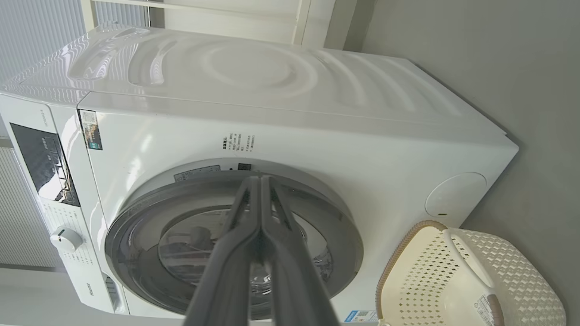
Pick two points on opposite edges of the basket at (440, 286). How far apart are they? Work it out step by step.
Real size ≈ 29.5 cm
Opposite edges: (378, 286), (550, 286)
Size in the image = 550 - 378 = 172 px
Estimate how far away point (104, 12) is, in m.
1.247
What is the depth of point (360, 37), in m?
1.115
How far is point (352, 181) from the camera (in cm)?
48.9
